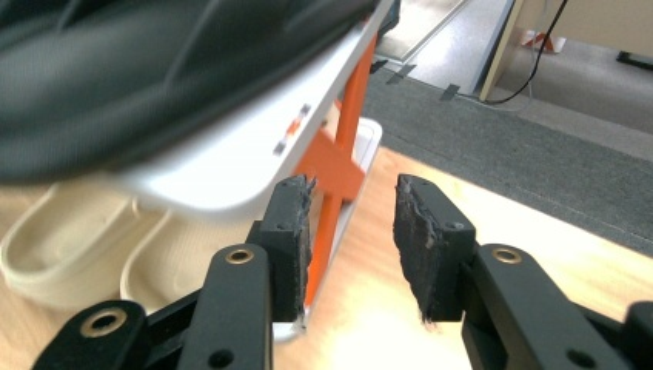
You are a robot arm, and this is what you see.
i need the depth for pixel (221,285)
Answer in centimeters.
approx. 6.1 cm

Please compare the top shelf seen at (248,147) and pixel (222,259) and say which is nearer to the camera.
pixel (222,259)

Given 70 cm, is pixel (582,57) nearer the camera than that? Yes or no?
no

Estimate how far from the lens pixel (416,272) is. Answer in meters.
approx. 0.086 m

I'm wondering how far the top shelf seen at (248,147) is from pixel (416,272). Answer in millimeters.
approx. 84 mm

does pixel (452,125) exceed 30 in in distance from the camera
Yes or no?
yes

